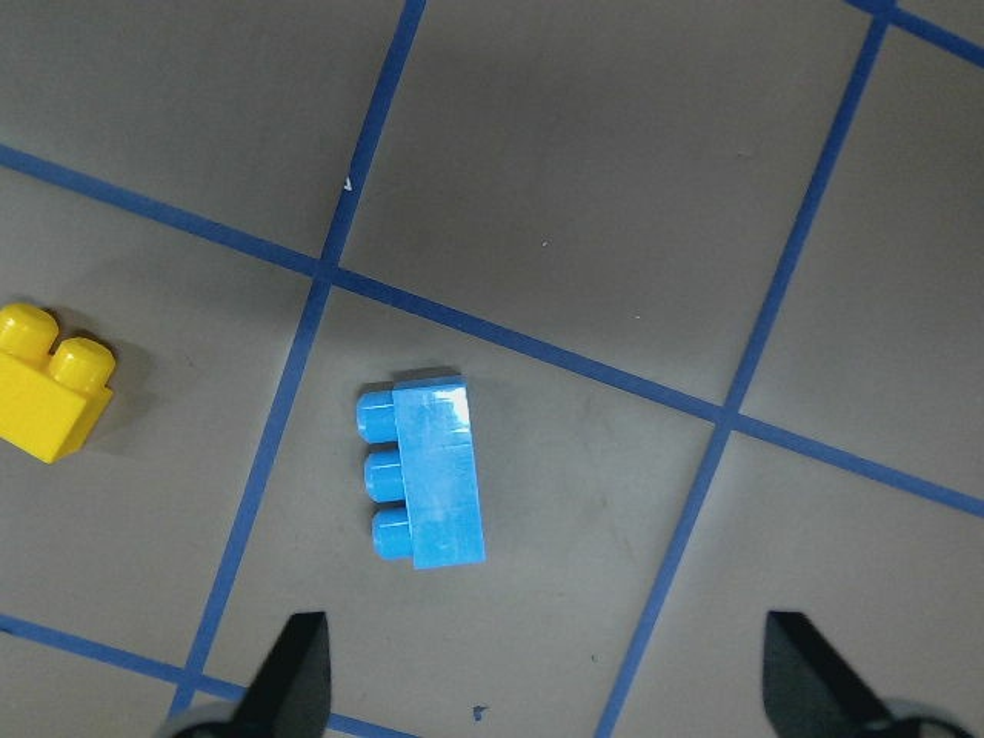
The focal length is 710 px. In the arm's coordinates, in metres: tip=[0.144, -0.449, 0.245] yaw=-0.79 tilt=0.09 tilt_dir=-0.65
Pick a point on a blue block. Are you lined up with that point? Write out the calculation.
Blue block: at (428, 475)
Where the gripper would land: (485, 432)
Gap right in the picture ≈ -0.031 m
Gap up in the picture ≈ -0.016 m
Picture right, in the arm's axes = (cos(yaw), sin(yaw)) = (cos(-0.79), sin(-0.79)) = (0.704, -0.710)
Picture up, in the arm's axes = (-sin(yaw), cos(yaw)) = (0.710, 0.704)
Move = gap right × picture right + gap up × picture up = -0.031 × (0.704, -0.710) + (-0.016) × (0.710, 0.704) = (-0.033, 0.011) m
Target = tip + move = (0.144, -0.449) + (-0.033, 0.011) = (0.111, -0.438) m
Distance to move = √((-0.033)² + 0.011²) = 0.035 m
Lined up (within 0.02 m)? 0.035 ≥ 0.02, so no
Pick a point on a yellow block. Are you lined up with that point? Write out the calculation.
Yellow block: at (56, 395)
Where the gripper would land: (485, 432)
Gap right in the picture ≈ -0.210 m
Gap up in the picture ≈ 0.032 m
Picture right, in the arm's axes = (cos(yaw), sin(yaw)) = (cos(-0.79), sin(-0.79)) = (0.704, -0.710)
Picture up, in the arm's axes = (-sin(yaw), cos(yaw)) = (0.710, 0.704)
Move = gap right × picture right + gap up × picture up = -0.210 × (0.704, -0.710) + 0.032 × (0.710, 0.704) = (-0.125, 0.172) m
Target = tip + move = (0.144, -0.449) + (-0.125, 0.172) = (0.019, -0.277) m
Distance to move = √((-0.125)² + 0.172²) = 0.213 m
Lined up (within 0.02 m)? 0.213 ≥ 0.02, so no
